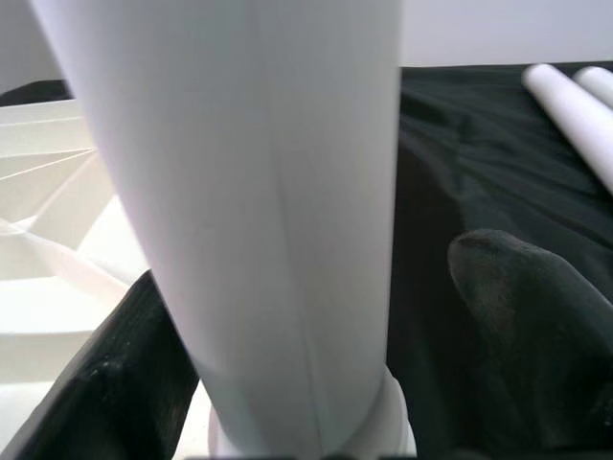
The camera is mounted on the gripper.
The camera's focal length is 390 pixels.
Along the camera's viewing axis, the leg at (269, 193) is 51 mm out.
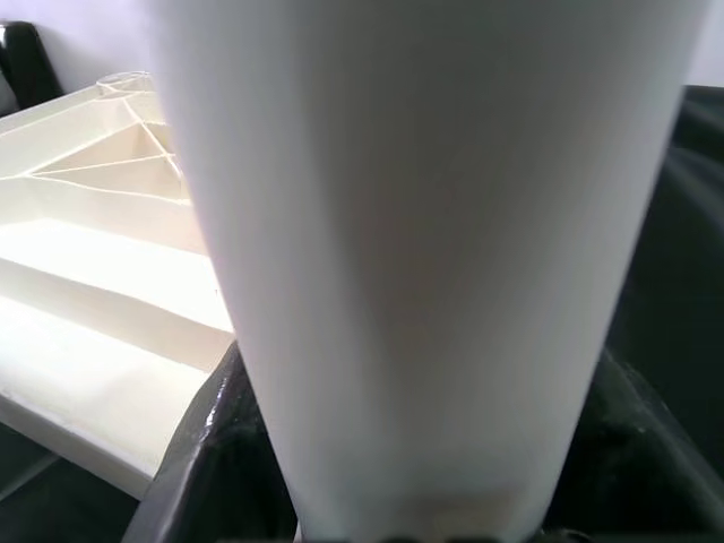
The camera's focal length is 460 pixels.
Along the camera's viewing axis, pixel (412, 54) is 41 mm out.
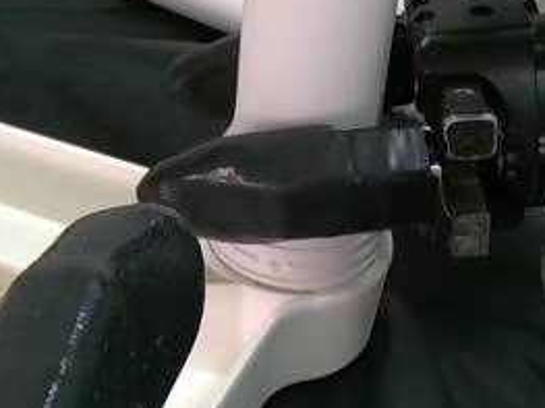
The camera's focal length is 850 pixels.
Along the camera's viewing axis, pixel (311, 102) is 197 mm out.
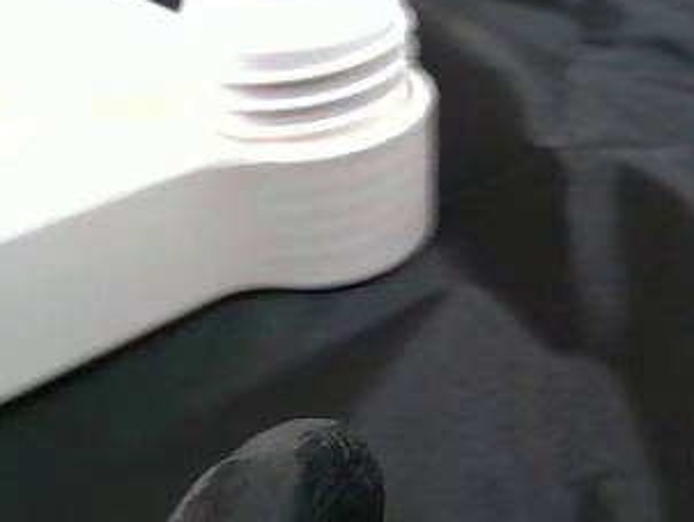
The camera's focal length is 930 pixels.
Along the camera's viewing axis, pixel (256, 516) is 74 mm out.
